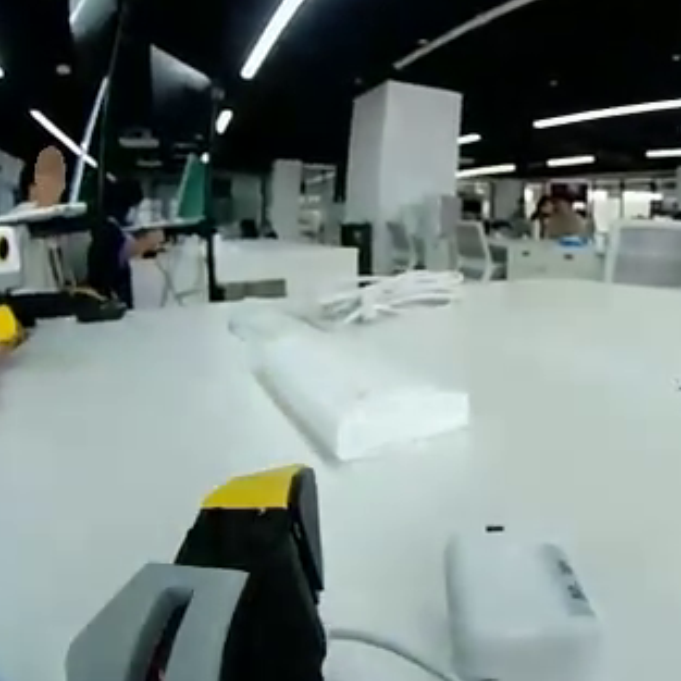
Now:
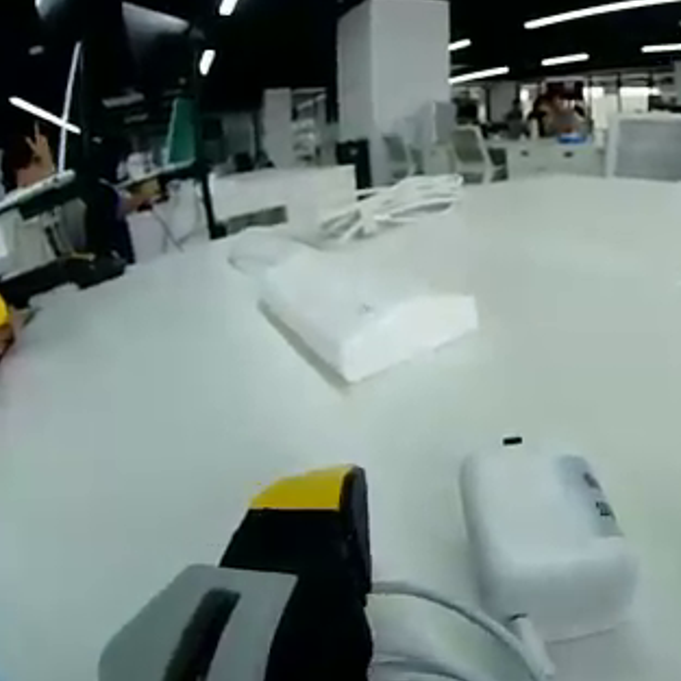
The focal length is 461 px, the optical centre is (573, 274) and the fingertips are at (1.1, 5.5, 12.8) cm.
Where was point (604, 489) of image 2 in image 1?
[578, 576]
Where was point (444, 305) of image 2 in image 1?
[437, 399]
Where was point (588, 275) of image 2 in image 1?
[577, 379]
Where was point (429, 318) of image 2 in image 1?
[421, 410]
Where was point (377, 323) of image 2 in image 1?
[370, 408]
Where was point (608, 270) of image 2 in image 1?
[597, 376]
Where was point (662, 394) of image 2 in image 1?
[643, 494]
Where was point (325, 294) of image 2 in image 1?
[321, 373]
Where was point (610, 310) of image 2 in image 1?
[596, 413]
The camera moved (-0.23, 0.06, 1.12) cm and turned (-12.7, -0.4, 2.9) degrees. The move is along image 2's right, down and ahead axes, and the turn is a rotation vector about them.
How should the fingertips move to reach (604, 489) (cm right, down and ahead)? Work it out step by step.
Match in image 1: (578, 576)
Lens distortion: too large to triangulate
Estimated depth ≈ 15.2 cm
Right of the camera ≈ 1.1 cm
Down from the camera ≈ 7.7 cm
Offset = (right, down, depth) - fingertips = (1.1, 7.7, 15.2) - (1.1, 5.5, 12.8) = (0.0, 2.2, 2.4) cm
Would closing now pinch that exact spot? no
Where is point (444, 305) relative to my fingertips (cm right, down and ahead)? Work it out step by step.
Match in image 1: (437, 399)
Lens distortion: small
Without the rotation = (437, 399) rotated by (12.7, 0.4, -2.9) degrees = (449, 300)
Shift in x = 449 - 444 = 5 px, too small to triangulate
Estimated depth ≈ 25.0 cm
Right of the camera ≈ -7.2 cm
Down from the camera ≈ 1.7 cm
Offset = (right, down, depth) - fingertips = (-7.2, 1.7, 25.0) - (1.1, 5.5, 12.8) = (-8.3, -3.8, 12.2) cm
Would closing now pinch that exact spot? no
